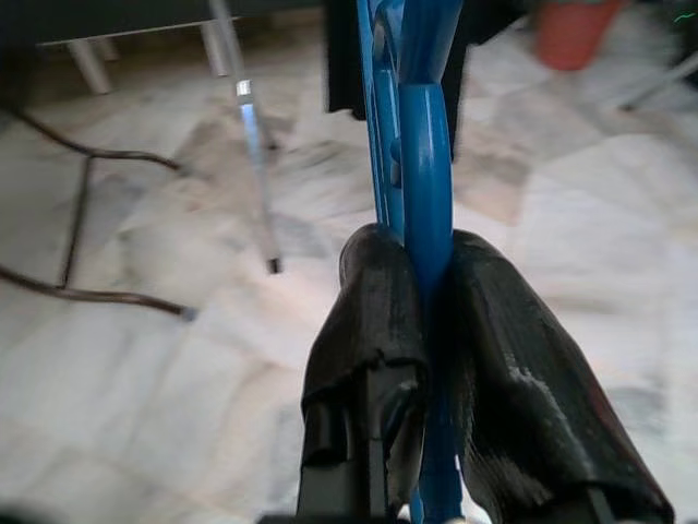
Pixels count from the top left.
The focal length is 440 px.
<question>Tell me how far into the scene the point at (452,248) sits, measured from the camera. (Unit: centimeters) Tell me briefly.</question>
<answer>Close to 8cm.</answer>
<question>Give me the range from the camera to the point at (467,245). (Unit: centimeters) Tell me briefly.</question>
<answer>It's 8cm away.</answer>
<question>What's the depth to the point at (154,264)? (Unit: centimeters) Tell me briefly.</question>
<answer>It's about 98cm away.</answer>
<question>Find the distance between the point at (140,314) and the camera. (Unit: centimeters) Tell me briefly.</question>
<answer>90cm or so.</answer>
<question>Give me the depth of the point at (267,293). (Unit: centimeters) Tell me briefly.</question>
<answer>Looks like 92cm.</answer>
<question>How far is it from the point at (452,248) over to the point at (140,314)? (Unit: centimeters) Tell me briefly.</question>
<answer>Close to 94cm.</answer>
